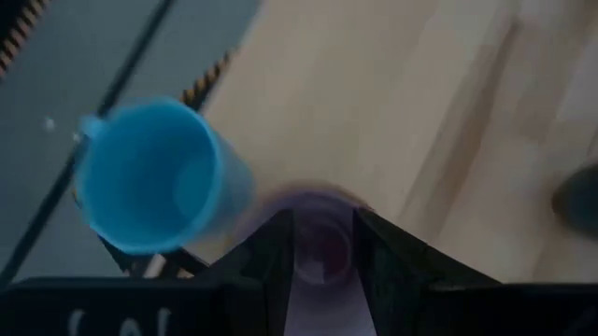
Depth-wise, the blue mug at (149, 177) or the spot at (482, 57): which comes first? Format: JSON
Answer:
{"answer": "blue mug at (149, 177)"}
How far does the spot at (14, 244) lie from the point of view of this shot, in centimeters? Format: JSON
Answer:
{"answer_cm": 130.7}
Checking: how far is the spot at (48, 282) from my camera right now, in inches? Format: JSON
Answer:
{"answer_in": 1.4}
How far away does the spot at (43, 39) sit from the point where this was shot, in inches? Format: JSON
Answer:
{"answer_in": 56.8}
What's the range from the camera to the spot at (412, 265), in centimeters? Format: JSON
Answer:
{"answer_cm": 6.5}
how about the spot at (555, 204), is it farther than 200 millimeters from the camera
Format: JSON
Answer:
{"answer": true}
